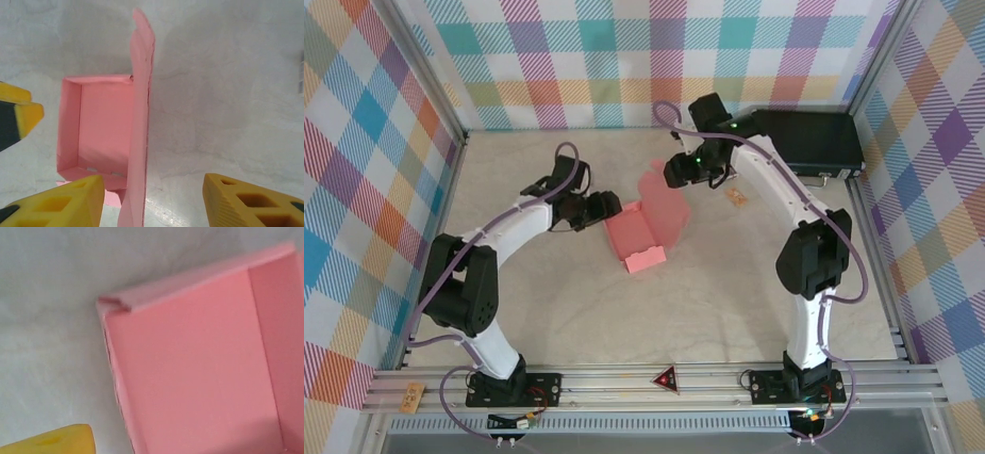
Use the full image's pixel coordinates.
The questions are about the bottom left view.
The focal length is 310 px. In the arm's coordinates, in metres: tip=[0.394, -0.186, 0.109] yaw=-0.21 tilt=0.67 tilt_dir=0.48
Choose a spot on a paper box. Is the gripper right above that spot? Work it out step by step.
Paper box: pixel (201, 385)
Where the gripper would land: (112, 382)
Gap right in the picture: about 0.056 m
Gap up in the picture: about -0.009 m
Picture right, in the arm's axes = (cos(yaw), sin(yaw)) = (cos(-0.21), sin(-0.21)) = (0.978, -0.208)
Picture up, in the arm's axes = (-sin(yaw), cos(yaw)) = (0.208, 0.978)
Move = gap right * picture right + gap up * picture up = 0.056 * (0.978, -0.208) + (-0.009) * (0.208, 0.978) = (0.053, -0.020) m
New position = tip + move = (0.394, -0.186) + (0.053, -0.020) = (0.447, -0.206) m
Distance to move = sqrt(0.053^2 + (-0.020)^2) = 0.057 m
Lined up (within 0.02 m)? 0.057 >= 0.02, so no
